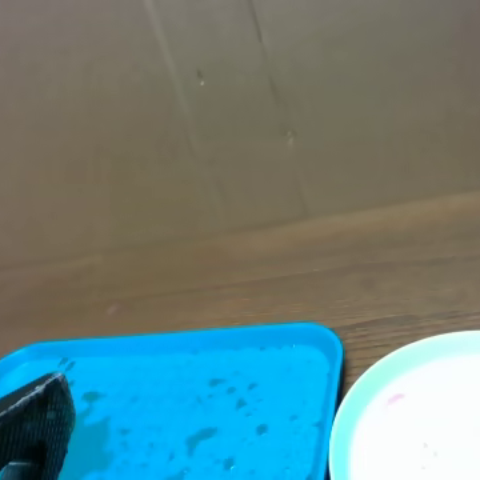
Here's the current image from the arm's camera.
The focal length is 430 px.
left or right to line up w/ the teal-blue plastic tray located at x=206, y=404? Left!
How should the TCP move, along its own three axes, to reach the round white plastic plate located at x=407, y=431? Right 83 mm, down 158 mm, forward 130 mm
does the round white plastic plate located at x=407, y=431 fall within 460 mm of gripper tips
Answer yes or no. Yes
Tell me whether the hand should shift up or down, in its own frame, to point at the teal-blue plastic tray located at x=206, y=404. Down
